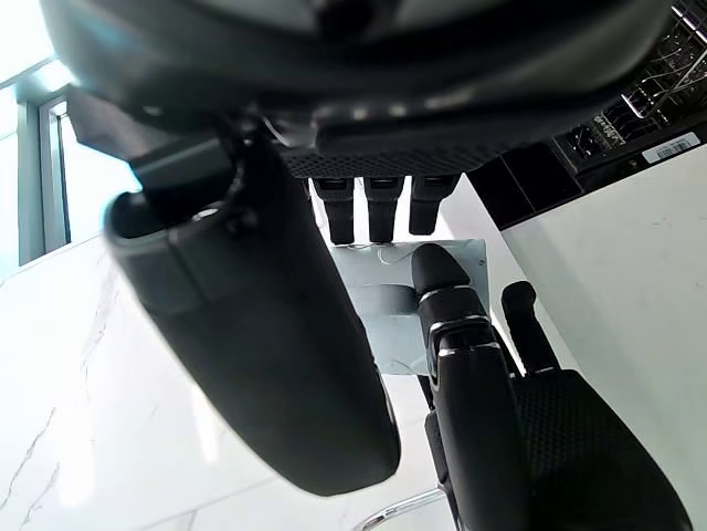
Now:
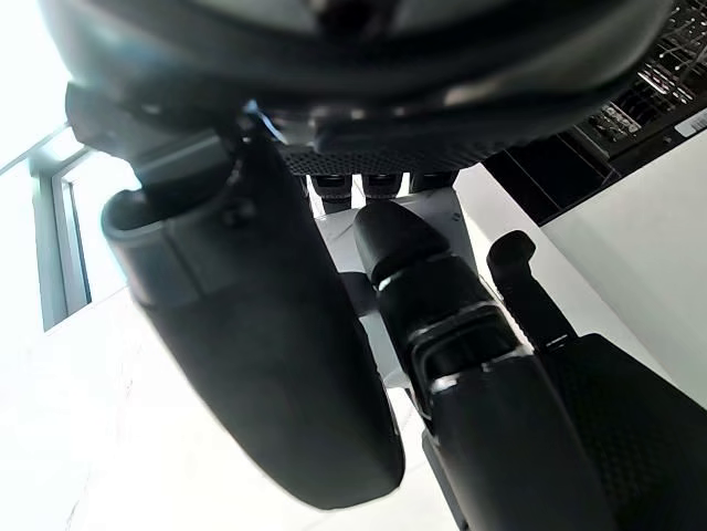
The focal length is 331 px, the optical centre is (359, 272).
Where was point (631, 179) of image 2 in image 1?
[593, 196]
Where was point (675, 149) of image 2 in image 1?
[639, 173]
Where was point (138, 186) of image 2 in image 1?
on the gripper
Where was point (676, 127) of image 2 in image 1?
[643, 153]
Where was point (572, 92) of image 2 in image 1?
on the gripper
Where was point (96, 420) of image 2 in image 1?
[67, 356]
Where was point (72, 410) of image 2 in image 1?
[43, 344]
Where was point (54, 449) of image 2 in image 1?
[23, 379]
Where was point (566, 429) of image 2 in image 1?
moved
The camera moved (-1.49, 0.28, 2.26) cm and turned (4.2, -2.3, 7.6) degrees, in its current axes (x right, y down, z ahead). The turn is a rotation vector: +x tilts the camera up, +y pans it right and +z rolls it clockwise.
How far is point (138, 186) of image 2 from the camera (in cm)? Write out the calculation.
Match in image 1: it moves with the camera, so can't triangulate
Estimated depth ≈ 4.7 cm
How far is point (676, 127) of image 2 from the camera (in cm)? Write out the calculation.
Match in image 1: (643, 153)
Lens distortion: too large to triangulate
Estimated depth ≈ 30.8 cm
